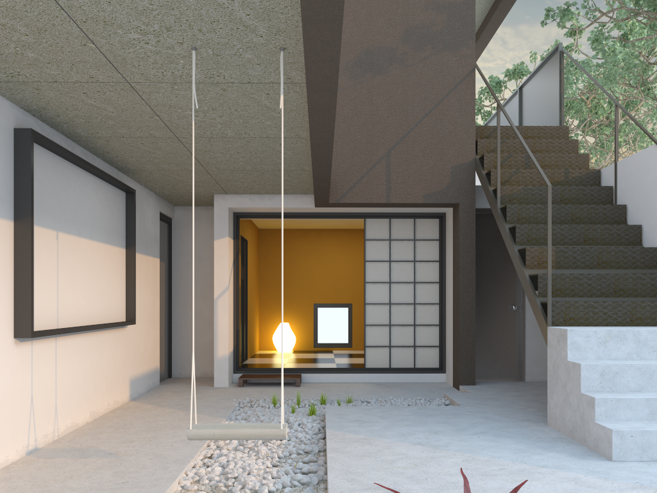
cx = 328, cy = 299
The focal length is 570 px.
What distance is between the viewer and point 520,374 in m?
6.56

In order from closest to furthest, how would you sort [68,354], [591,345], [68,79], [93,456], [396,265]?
1. [68,79]
2. [93,456]
3. [591,345]
4. [68,354]
5. [396,265]

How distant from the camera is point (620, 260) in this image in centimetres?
472

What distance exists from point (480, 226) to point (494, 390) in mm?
1936

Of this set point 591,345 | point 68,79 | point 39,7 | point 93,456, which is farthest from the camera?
point 591,345

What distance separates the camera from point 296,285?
9598 millimetres

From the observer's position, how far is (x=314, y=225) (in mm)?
9199

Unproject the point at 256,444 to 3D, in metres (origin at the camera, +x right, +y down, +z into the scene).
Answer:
(-0.51, 1.02, 4.01)

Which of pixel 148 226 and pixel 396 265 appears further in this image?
pixel 396 265

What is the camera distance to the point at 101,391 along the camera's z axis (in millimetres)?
4825

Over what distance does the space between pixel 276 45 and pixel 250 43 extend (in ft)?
0.39

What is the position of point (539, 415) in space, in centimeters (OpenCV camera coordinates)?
(170, 93, 458)

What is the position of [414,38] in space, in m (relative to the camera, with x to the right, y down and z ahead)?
(0.94, -2.83, 6.14)

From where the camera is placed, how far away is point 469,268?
6.15 metres

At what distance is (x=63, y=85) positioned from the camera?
3155 millimetres

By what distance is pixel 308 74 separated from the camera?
2.64 m

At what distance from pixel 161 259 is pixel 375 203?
266cm

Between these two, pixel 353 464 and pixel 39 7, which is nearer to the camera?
pixel 39 7

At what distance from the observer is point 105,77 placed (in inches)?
120

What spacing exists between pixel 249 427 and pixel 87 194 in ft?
9.16

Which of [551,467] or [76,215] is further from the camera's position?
[76,215]

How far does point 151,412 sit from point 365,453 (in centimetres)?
236

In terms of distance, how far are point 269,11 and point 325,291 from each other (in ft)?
24.1
